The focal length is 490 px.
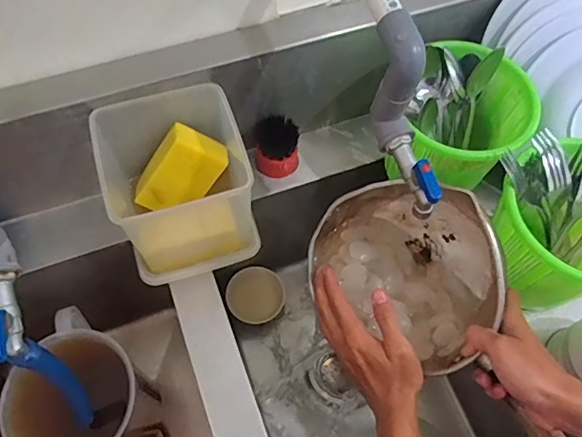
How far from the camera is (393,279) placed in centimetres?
54.2

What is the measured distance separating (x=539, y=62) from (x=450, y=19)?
0.126m

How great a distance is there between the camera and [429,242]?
538 millimetres

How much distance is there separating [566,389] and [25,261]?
1.907ft

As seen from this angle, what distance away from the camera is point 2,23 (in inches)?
17.01

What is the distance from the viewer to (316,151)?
662mm

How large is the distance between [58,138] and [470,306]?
18.18 inches

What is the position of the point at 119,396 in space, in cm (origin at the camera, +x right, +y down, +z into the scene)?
(-20.3, 21.0, 58.4)

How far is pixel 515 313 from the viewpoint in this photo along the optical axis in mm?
446

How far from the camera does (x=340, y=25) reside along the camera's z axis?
554 mm

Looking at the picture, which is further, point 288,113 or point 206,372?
point 288,113

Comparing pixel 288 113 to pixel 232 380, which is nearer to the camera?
pixel 232 380

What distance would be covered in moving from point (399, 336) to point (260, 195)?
0.262 metres

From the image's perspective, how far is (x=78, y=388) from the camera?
474 millimetres

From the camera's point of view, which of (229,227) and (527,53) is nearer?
(229,227)

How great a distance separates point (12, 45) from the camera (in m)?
0.449

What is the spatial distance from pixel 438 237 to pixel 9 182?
18.88 inches

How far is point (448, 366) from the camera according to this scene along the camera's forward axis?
0.474 metres

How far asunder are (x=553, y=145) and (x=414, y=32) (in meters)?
0.229

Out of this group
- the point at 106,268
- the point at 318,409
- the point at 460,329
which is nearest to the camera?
the point at 460,329

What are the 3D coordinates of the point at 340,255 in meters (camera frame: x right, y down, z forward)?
(0.056, 0.042, 0.559)

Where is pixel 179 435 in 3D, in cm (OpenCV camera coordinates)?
(-16.4, 31.8, 72.5)

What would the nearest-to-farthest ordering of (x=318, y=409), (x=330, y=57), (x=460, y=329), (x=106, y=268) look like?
1. (x=460, y=329)
2. (x=330, y=57)
3. (x=106, y=268)
4. (x=318, y=409)
